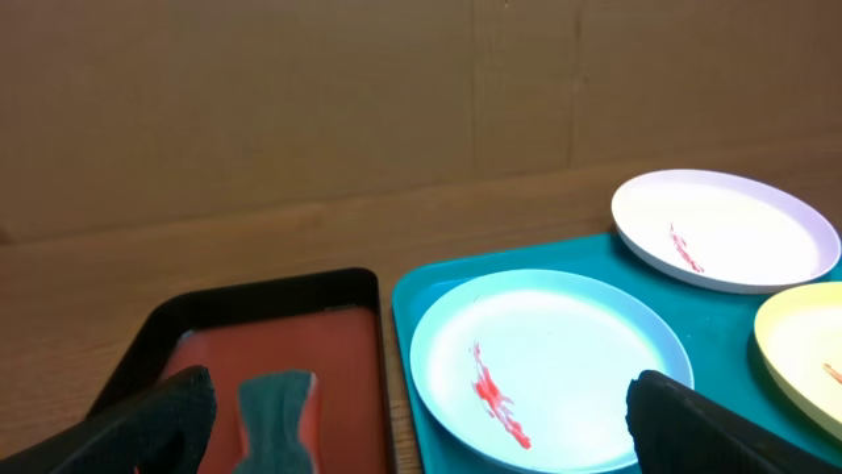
Euclidean distance to the blue plate at (553, 369) from fingertips ... 0.24 metres
